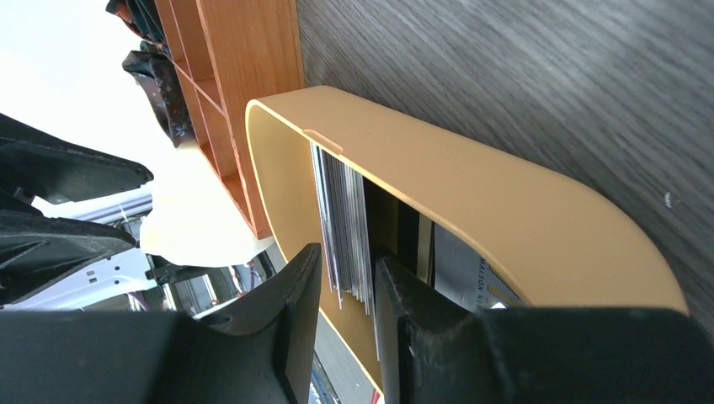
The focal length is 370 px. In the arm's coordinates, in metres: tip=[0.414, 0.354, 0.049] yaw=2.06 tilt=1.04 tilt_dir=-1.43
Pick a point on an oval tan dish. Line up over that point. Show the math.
Oval tan dish: pixel (566, 248)
Going straight down, the gripper lands at: (345, 250)
Offset right in the image: about 0.075 m
Offset up in the image: about 0.051 m
Image right, in the arm's axes = (cos(yaw), sin(yaw)) = (cos(2.06), sin(2.06)) = (-0.470, 0.883)
Image up, in the arm's axes = (-sin(yaw), cos(yaw)) = (-0.883, -0.470)
Move = offset right * image right + offset up * image up = 0.075 * (-0.470, 0.883) + 0.051 * (-0.883, -0.470) = (-0.080, 0.042) m
Target = tip + move = (0.414, 0.354) + (-0.080, 0.042) = (0.334, 0.396) m
Length of the move = sqrt((-0.080)^2 + 0.042^2) = 0.090 m
Lined up before the move (within 0.02 m)? 0.090 >= 0.02, so no
